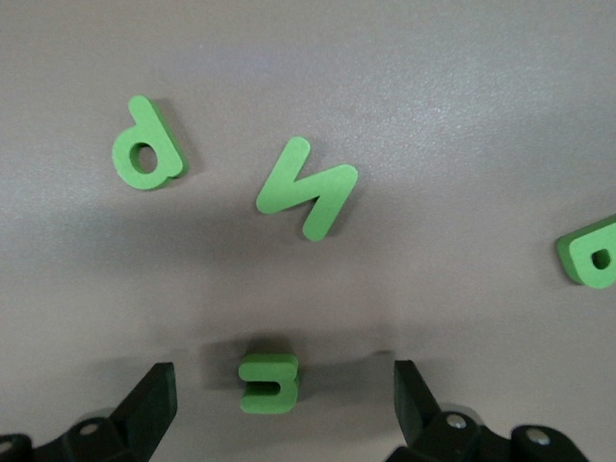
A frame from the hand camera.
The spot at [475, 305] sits 14.9 cm from the camera.
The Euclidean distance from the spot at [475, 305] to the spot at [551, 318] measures 3.1 cm.
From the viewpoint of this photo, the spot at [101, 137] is 14.6 cm away.
